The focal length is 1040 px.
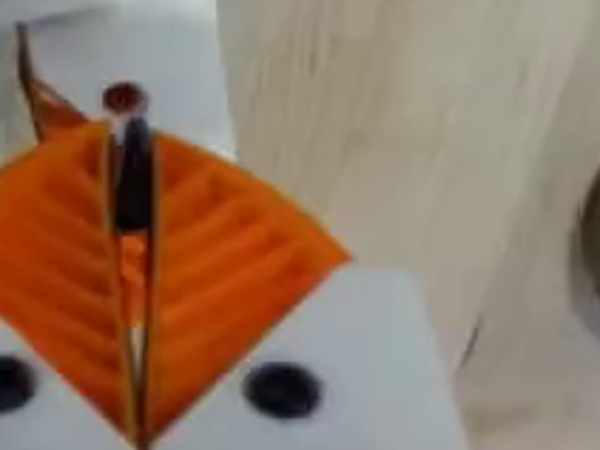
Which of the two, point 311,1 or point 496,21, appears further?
point 496,21

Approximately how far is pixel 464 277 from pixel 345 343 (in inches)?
14.49

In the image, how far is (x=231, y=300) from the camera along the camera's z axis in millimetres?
140

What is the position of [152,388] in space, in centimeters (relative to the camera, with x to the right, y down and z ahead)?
(-1.8, 2.0, 12.7)

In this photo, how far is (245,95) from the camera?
420mm

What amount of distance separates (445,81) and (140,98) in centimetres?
25.0

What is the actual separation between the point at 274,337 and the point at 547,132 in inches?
14.32

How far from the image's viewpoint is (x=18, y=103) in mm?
390

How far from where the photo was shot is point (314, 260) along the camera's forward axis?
0.486 ft

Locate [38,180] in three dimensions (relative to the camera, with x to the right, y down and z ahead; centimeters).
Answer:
(-4.0, -0.7, 15.7)

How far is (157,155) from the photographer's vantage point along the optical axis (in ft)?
0.548

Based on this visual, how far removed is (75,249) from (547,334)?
409mm

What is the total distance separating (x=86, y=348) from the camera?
0.130m

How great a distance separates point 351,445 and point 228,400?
0.015 m

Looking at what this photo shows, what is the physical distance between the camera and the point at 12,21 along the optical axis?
0.189 meters

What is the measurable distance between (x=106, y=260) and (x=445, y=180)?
1.109 feet

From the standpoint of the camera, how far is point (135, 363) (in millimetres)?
132

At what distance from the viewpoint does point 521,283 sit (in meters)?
0.507

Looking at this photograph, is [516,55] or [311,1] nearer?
[311,1]

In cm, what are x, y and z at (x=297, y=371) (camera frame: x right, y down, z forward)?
(-0.1, 1.7, 12.9)
